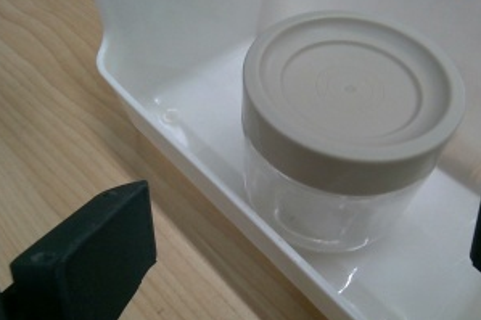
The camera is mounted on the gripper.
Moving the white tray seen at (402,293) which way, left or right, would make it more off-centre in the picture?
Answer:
right
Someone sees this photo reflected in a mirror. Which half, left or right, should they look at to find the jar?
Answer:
left
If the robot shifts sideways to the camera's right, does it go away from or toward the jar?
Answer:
toward
